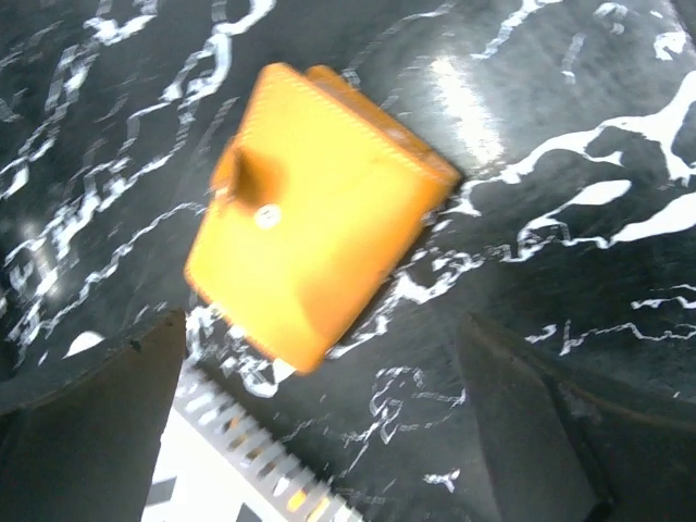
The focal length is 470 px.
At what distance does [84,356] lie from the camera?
0.100 meters

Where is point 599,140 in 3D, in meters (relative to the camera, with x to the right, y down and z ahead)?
(0.076, -0.036, 0.145)

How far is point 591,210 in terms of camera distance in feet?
0.494

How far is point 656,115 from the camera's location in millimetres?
138

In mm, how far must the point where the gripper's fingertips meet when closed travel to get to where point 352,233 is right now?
39

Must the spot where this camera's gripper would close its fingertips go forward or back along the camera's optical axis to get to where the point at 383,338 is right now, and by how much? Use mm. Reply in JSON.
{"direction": "forward", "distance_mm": 48}

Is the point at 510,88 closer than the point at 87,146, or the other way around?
the point at 510,88

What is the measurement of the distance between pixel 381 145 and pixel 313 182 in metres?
0.029

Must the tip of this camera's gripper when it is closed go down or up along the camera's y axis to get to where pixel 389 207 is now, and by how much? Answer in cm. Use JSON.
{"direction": "up", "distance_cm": 3.8}

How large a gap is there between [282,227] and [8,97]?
0.247 metres

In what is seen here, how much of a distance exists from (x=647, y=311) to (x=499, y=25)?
0.101 m

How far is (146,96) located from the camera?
0.771 feet

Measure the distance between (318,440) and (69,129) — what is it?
0.754 ft

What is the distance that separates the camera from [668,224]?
142 millimetres

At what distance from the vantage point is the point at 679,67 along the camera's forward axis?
13.3 cm

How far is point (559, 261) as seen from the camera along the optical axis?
158mm

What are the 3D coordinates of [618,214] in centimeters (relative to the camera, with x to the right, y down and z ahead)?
(8.3, -1.4, 14.7)

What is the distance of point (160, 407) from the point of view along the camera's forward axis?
0.125 metres

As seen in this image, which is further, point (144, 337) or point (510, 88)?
point (510, 88)

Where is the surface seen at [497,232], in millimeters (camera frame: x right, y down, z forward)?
(52, -10, 166)

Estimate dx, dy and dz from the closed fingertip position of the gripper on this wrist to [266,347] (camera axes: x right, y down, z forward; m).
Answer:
(-0.026, 0.019, 0.054)

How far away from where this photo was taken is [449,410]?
189 millimetres

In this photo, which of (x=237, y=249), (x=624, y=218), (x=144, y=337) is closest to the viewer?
(x=144, y=337)

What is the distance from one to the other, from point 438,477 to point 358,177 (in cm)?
12.9

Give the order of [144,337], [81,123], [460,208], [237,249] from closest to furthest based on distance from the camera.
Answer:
[144,337] < [460,208] < [237,249] < [81,123]

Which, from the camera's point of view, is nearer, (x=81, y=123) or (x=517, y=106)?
(x=517, y=106)
